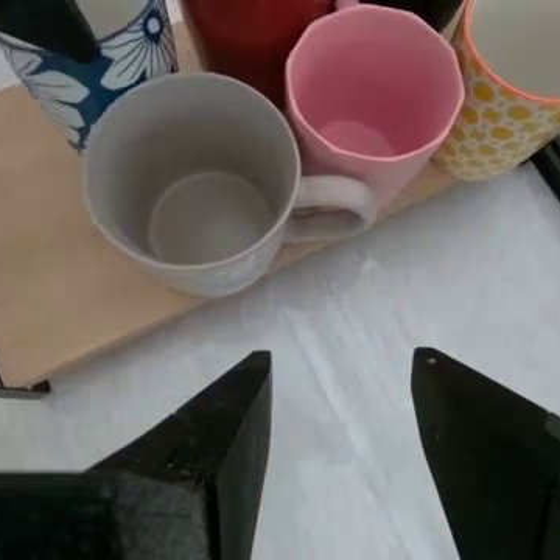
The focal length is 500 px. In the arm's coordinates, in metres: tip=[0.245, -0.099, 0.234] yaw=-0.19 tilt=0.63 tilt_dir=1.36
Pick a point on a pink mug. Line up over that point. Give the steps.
Pink mug: at (374, 77)
Going straight down, the gripper lands at: (299, 407)
Gap right in the image ~ 0.039 m
Gap up in the image ~ 0.181 m
Image right, in the arm's axes = (cos(yaw), sin(yaw)) = (cos(-0.19), sin(-0.19)) = (0.982, -0.189)
Image up, in the arm's axes = (-sin(yaw), cos(yaw)) = (0.189, 0.982)
Move = gap right * image right + gap up * image up = 0.039 * (0.982, -0.189) + 0.181 * (0.189, 0.982) = (0.073, 0.170) m
New position = tip + move = (0.245, -0.099) + (0.073, 0.170) = (0.318, 0.071) m
Length of the move = sqrt(0.073**2 + 0.170**2) = 0.185 m
Lined up already (within 0.02 m)? 0.185 >= 0.02, so no
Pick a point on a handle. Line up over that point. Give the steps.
Handle: at (332, 201)
Going straight down, the gripper lands at: (299, 407)
Gap right in the image ~ 0.011 m
Gap up in the image ~ 0.092 m
Image right, in the arm's axes = (cos(yaw), sin(yaw)) = (cos(-0.19), sin(-0.19)) = (0.982, -0.189)
Image up, in the arm's axes = (-sin(yaw), cos(yaw)) = (0.189, 0.982)
Move = gap right * image right + gap up * image up = 0.011 * (0.982, -0.189) + 0.092 * (0.189, 0.982) = (0.028, 0.088) m
New position = tip + move = (0.245, -0.099) + (0.028, 0.088) = (0.273, -0.011) m
Length of the move = sqrt(0.028**2 + 0.088**2) = 0.092 m
Lined up already (within 0.02 m)? 0.092 >= 0.02, so no
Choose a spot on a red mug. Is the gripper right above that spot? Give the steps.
Red mug: at (246, 31)
Going straight down, the gripper lands at: (299, 407)
Gap right in the image ~ -0.033 m
Gap up in the image ~ 0.181 m
Image right, in the arm's axes = (cos(yaw), sin(yaw)) = (cos(-0.19), sin(-0.19)) = (0.982, -0.189)
Image up, in the arm's axes = (-sin(yaw), cos(yaw)) = (0.189, 0.982)
Move = gap right * image right + gap up * image up = -0.033 * (0.982, -0.189) + 0.181 * (0.189, 0.982) = (0.002, 0.184) m
New position = tip + move = (0.245, -0.099) + (0.002, 0.184) = (0.247, 0.085) m
Length of the move = sqrt(0.002**2 + 0.184**2) = 0.184 m
Lined up (within 0.02 m)? 0.184 >= 0.02, so no
